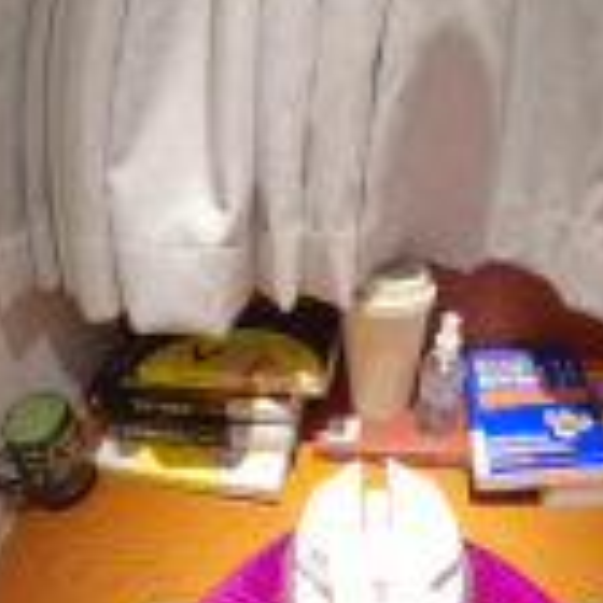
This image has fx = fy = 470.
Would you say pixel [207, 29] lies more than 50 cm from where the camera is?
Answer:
No.
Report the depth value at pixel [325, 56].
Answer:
29.4 cm.
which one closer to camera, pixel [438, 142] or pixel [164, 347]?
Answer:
Pixel [438, 142].
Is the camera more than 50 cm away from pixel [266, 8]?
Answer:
No.
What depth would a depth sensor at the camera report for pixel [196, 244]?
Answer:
32.0 cm.
